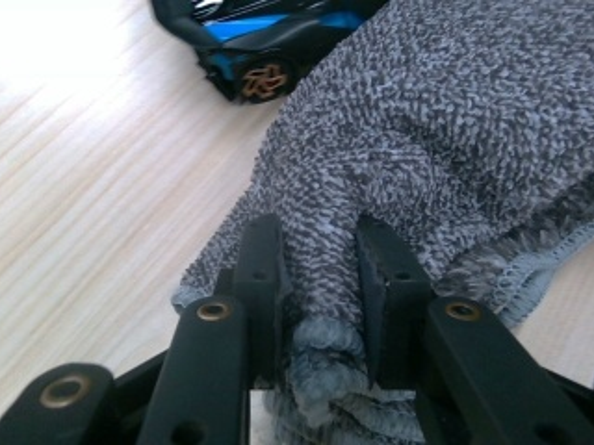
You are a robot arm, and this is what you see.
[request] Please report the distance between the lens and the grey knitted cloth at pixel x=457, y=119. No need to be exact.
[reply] Approximately 10 centimetres.
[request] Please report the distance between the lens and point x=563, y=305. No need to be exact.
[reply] Approximately 13 centimetres.
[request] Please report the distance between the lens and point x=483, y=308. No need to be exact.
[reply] Approximately 7 centimetres.
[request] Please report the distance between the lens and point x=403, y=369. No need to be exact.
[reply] Approximately 7 centimetres.
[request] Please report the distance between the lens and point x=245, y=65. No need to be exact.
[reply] Approximately 14 centimetres.
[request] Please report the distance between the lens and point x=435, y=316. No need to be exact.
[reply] Approximately 7 centimetres.
